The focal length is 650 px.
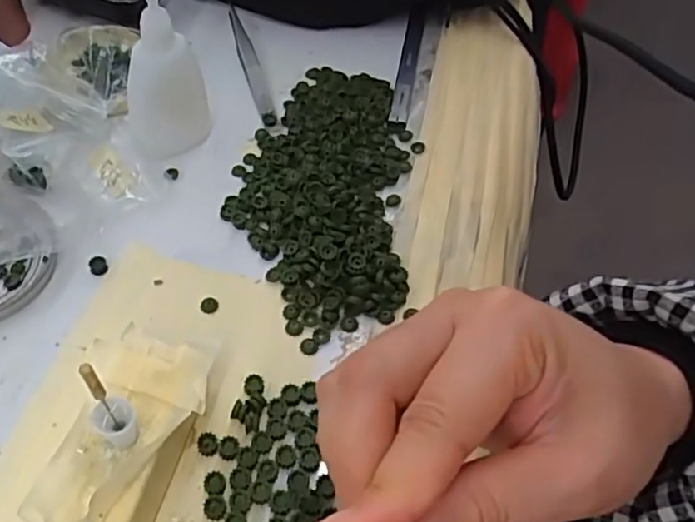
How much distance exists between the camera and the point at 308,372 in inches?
11.23

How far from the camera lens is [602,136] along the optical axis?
57.69 inches

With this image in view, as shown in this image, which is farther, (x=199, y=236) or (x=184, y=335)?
(x=199, y=236)

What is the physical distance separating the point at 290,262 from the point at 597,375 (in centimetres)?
15.8

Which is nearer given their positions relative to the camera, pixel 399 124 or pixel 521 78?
pixel 399 124

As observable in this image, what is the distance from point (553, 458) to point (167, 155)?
25.7 cm

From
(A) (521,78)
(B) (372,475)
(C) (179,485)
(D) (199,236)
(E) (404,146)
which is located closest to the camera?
(B) (372,475)

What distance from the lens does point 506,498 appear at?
0.579ft

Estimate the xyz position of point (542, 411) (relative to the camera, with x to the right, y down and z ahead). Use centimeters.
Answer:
(5.4, 4.3, 19.1)

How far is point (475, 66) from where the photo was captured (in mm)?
431

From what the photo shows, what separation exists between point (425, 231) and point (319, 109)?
0.106m

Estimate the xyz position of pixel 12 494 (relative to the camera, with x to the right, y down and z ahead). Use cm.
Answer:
(-13.2, 9.2, 24.3)

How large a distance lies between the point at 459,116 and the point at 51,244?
243 mm

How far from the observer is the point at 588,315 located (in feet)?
0.907

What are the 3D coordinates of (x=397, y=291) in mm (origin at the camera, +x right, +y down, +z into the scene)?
(23, 15, 310)

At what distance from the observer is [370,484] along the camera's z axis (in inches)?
6.69

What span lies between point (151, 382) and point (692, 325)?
0.198m

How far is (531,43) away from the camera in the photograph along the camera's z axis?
1.429ft

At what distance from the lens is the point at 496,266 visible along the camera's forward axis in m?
0.331

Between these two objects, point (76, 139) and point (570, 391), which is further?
point (76, 139)

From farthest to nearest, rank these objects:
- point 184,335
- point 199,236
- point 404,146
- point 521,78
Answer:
1. point 521,78
2. point 404,146
3. point 199,236
4. point 184,335

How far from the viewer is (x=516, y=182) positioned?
0.365 metres

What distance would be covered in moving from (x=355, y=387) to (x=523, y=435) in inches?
2.10
